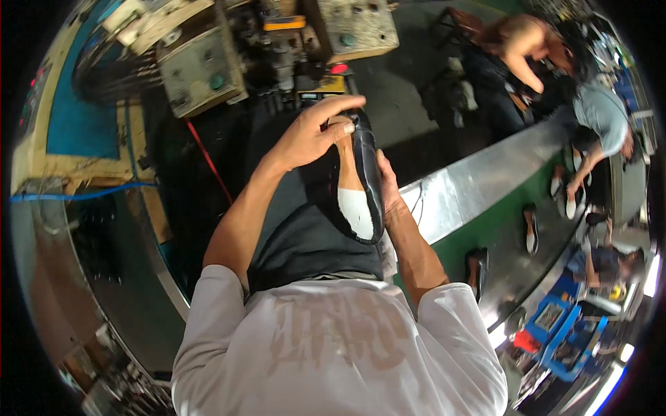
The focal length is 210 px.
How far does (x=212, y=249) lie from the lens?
320 mm

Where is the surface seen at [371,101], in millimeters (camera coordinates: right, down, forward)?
(223, -702, 1344)

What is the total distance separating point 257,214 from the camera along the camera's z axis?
33.6 centimetres

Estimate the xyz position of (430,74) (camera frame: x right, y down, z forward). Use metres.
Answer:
(0.722, -1.019, 1.352)

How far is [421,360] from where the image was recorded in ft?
0.599

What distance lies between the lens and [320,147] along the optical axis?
31.2 cm

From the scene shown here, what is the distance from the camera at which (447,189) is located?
2.250ft

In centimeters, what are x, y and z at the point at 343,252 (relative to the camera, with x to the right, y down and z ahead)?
(1.1, 10.7, 46.3)

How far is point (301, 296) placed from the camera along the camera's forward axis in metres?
0.362

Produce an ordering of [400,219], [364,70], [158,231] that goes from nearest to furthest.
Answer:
[400,219]
[158,231]
[364,70]

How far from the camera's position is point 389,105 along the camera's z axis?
4.401 feet

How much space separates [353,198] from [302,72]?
0.833m

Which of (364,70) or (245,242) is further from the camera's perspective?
(364,70)

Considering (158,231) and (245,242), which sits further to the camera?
(158,231)

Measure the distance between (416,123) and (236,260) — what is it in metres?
1.437

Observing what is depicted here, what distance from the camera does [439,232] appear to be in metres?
0.694

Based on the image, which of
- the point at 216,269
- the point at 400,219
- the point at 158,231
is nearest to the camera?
the point at 216,269

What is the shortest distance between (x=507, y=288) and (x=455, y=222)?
2.360ft

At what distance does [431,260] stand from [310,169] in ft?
1.117

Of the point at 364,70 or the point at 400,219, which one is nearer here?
the point at 400,219

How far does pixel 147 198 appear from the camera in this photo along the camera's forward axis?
22.83 inches

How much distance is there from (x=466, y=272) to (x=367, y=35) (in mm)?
980

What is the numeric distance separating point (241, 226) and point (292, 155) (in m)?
0.141
